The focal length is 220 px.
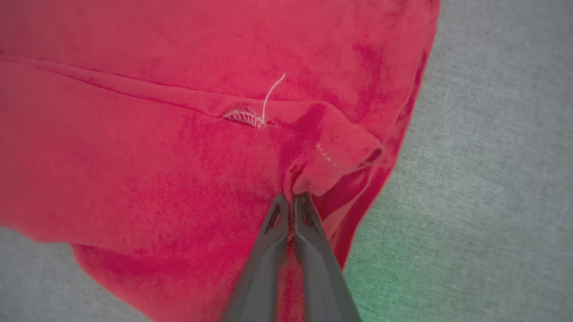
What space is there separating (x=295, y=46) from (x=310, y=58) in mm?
10

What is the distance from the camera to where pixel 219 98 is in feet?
0.371

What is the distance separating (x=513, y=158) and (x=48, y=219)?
0.243 m

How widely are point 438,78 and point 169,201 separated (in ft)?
0.504

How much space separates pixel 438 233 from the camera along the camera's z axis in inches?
4.12

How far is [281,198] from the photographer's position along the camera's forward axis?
9.5cm

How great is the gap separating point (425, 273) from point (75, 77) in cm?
21.3

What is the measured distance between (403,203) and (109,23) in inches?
7.55

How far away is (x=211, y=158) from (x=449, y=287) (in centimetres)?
12.9

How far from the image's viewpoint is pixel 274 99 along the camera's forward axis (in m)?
0.112

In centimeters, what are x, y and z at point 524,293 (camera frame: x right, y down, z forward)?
(11.4, 6.4, 9.9)

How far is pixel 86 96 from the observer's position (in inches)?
4.69

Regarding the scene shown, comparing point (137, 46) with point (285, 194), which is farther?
point (137, 46)

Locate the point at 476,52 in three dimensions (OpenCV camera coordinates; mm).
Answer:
(107, -60, 120)

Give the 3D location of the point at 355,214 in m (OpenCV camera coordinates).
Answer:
(0.033, 0.026, 0.105)

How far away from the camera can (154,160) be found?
11.3 cm

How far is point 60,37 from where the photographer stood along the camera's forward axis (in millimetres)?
127

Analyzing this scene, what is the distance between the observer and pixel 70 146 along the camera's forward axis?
0.381 ft

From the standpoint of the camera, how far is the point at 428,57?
119 millimetres
